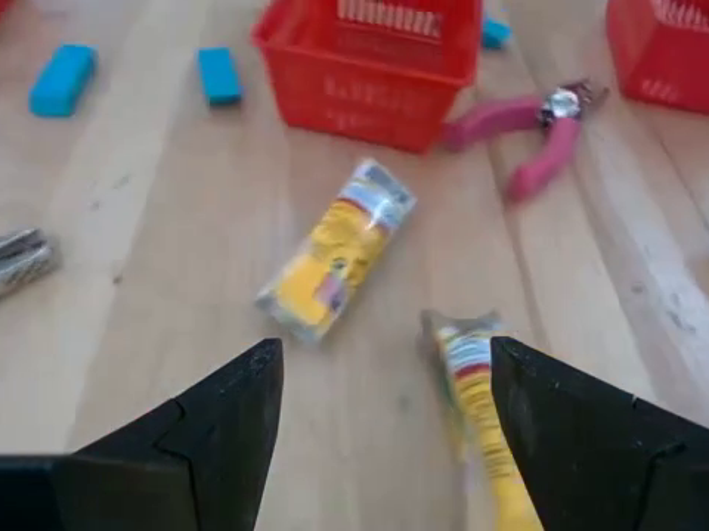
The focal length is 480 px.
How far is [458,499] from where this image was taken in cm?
17.4

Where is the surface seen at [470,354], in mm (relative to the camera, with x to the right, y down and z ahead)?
(45, 35, 187)

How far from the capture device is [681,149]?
0.31 m

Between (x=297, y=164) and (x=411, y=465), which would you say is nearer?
(x=411, y=465)

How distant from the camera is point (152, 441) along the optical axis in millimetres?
60

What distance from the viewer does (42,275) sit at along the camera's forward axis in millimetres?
209

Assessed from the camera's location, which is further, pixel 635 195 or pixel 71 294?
pixel 635 195

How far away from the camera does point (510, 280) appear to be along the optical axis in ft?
0.78

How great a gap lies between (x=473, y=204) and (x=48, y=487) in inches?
9.88

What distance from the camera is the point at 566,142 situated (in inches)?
10.89

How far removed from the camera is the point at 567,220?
265 mm

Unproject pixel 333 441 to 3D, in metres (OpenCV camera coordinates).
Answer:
(-0.008, 0.067, 0.181)

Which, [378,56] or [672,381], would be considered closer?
[672,381]

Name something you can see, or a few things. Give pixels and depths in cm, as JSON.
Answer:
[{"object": "short yellow pack", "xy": [338, 247], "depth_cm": 20.7}]

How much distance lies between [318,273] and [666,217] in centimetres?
20.9

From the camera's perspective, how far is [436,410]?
193 mm

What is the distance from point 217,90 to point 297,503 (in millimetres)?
229

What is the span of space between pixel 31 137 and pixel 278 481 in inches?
9.06
